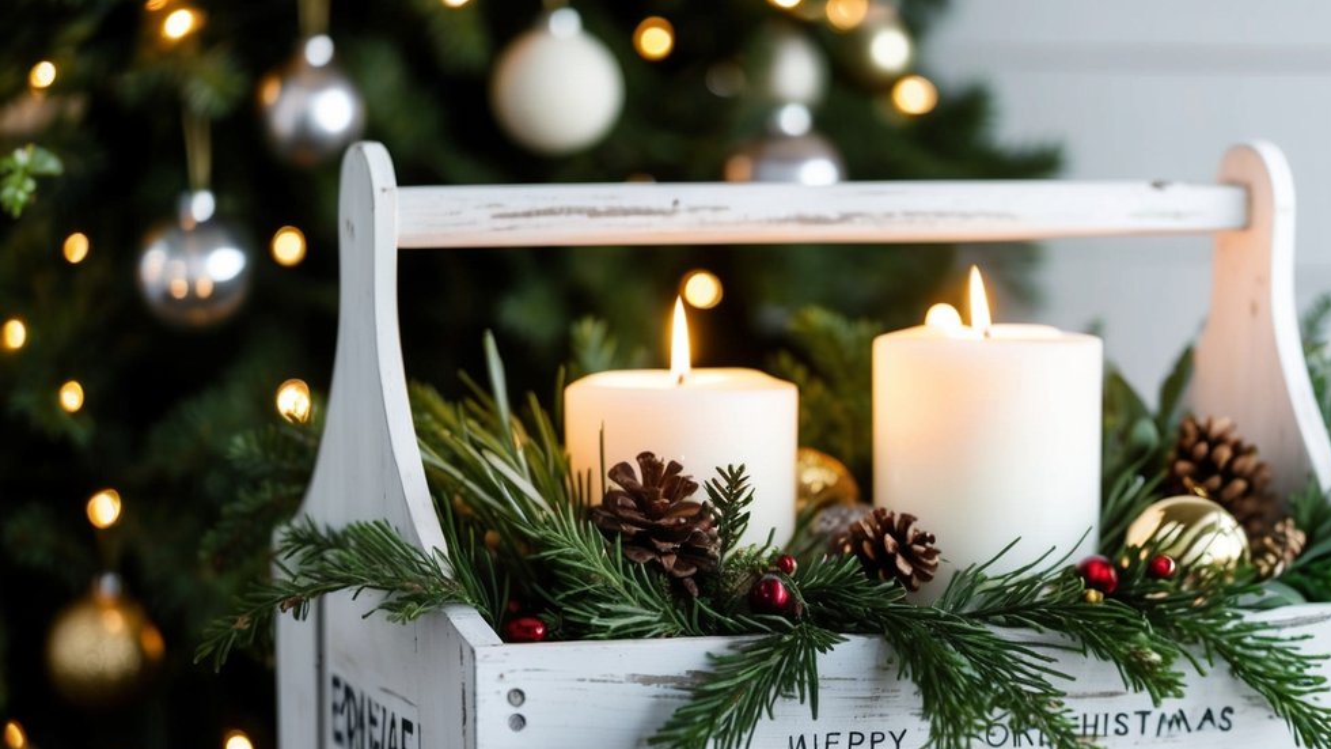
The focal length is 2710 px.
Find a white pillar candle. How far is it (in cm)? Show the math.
Pixel: (989, 438)
Edge pixels: (952, 310), (1045, 564)
Apparent size = √((1045 - 952)² + (564 - 310)²) = 270 px
True size ≈ 8.9 cm
Distance = focal length × true size / apparent size = 2710 × 8.9 / 270 = 89.3 cm
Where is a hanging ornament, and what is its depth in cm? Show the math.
Pixel: (194, 265)
Edge pixels: (190, 328), (201, 192)
Apparent size = √((201 - 190)² + (328 - 192)²) = 136 px
True size ≈ 6.5 cm
Distance = focal length × true size / apparent size = 2710 × 6.5 / 136 = 129.5 cm
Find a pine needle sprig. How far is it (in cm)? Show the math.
Pixel: (349, 574)
Edge pixels: (208, 627), (471, 564)
Apparent size = √((471 - 208)² + (627 - 564)²) = 270 px
True size ≈ 8.4 cm
Distance = focal length × true size / apparent size = 2710 × 8.4 / 270 = 84.3 cm
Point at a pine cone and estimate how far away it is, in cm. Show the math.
Pixel: (659, 519)
Edge pixels: (613, 466), (705, 568)
Apparent size = √((705 - 613)² + (568 - 466)²) = 137 px
True size ≈ 4.3 cm
Distance = focal length × true size / apparent size = 2710 × 4.3 / 137 = 85.1 cm
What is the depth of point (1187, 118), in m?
1.665
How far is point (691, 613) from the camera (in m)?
0.848
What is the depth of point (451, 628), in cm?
82.5
